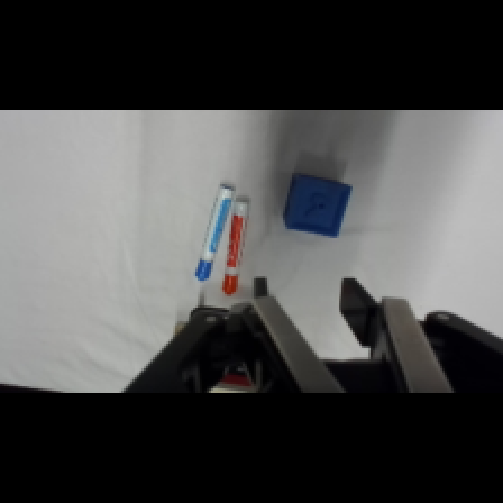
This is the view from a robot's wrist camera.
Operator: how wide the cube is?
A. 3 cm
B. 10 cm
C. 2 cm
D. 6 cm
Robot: D
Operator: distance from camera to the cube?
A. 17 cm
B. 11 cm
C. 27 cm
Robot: C
